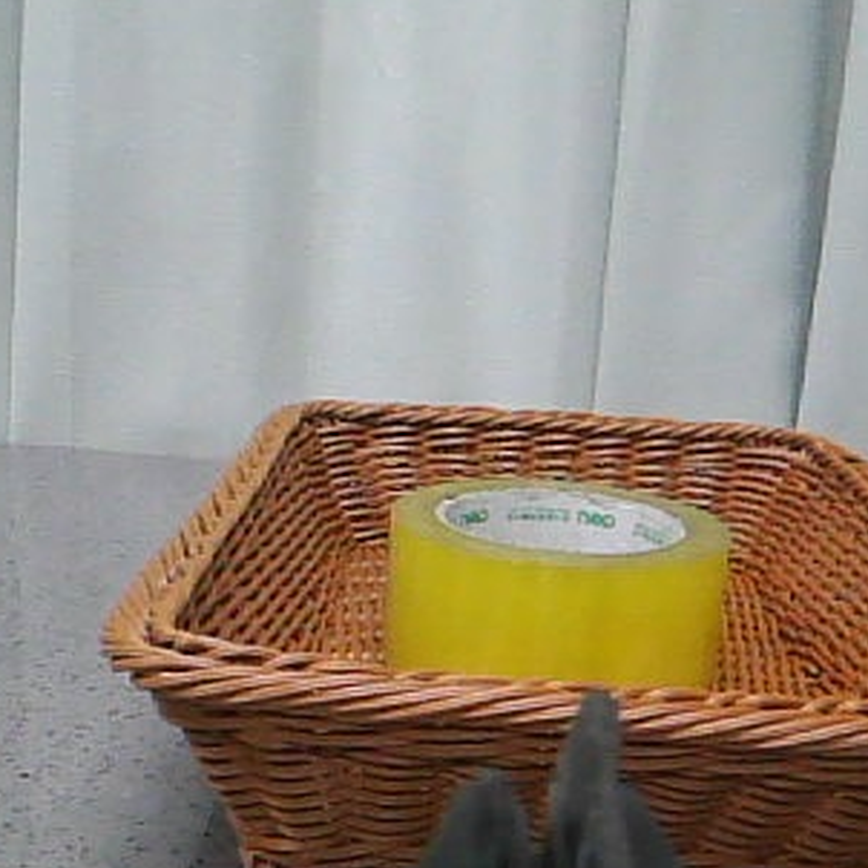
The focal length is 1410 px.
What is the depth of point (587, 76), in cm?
73.1
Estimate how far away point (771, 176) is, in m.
0.76
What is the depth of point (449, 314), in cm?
76.8
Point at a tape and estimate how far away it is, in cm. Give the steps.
Position in the image: (521, 579)
Edge pixels: (391, 569), (723, 592)
Span in pixels = √((723 - 391)² + (592 - 569)²) = 333 px
Physical span ≈ 10.4 cm
Distance from the camera = focal length × physical span / span in pixels = 1410 × 10.4 / 333 = 44.0 cm
